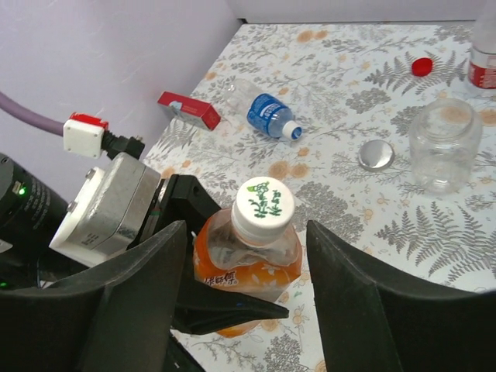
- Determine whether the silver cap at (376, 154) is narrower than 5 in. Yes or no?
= yes
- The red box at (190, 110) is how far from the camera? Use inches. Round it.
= 27
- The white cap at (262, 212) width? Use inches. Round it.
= 1
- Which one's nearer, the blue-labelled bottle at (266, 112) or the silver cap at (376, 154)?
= silver cap
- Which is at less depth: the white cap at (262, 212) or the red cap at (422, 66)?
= white cap
